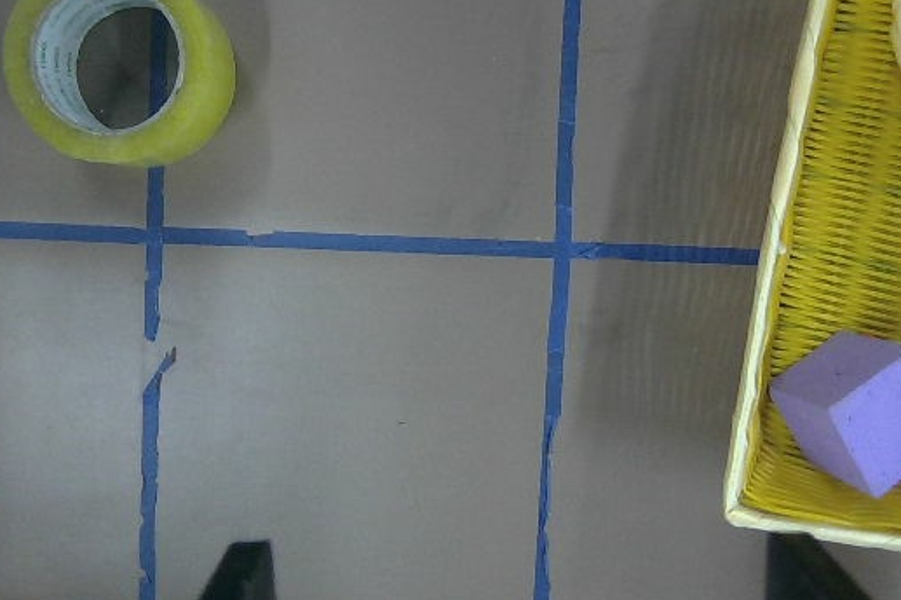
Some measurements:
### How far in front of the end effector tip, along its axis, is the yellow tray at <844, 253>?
0.33 metres

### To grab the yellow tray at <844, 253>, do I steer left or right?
Right

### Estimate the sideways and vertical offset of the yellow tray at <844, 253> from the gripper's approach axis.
0.22 metres right / 0.03 metres up

